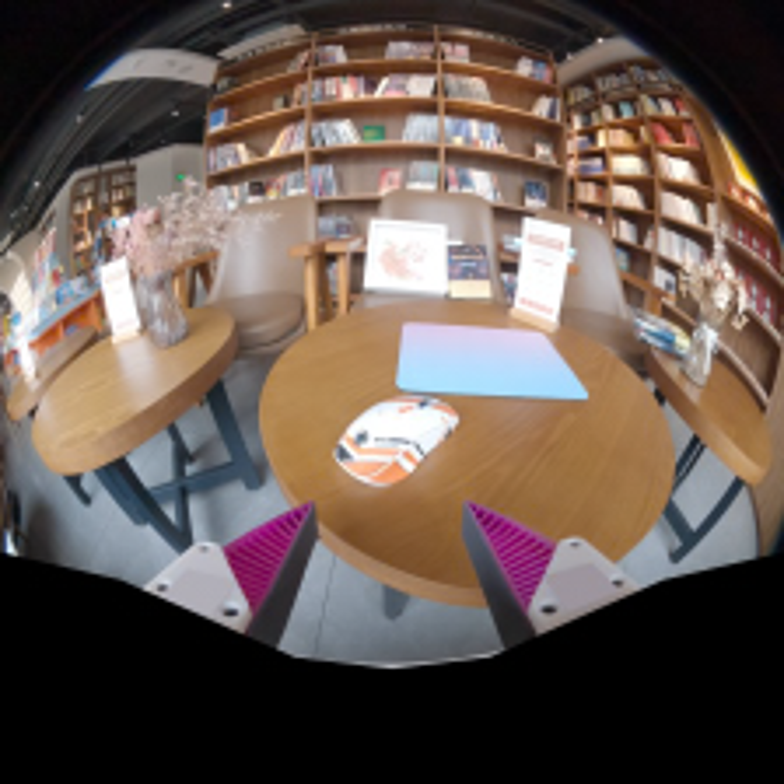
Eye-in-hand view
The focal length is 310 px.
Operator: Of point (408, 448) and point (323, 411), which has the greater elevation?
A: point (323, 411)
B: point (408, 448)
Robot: B
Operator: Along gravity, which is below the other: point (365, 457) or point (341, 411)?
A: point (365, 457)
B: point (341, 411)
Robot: B
